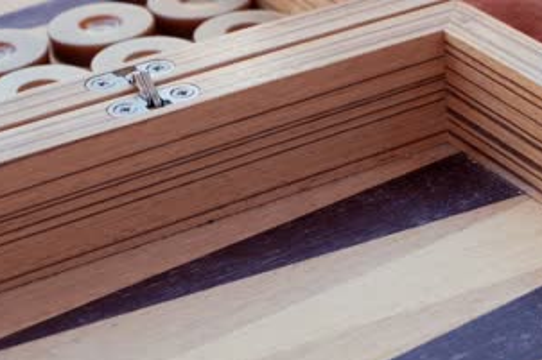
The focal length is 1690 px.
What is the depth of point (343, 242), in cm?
42.5
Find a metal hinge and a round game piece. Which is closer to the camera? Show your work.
Metal hinge: at (142, 86), depth: about 42.0 cm
Round game piece: at (29, 81), depth: about 48.3 cm
Comparison: 42.0 < 48.3
Closer: metal hinge
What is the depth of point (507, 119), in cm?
43.1
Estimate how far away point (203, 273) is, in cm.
41.8
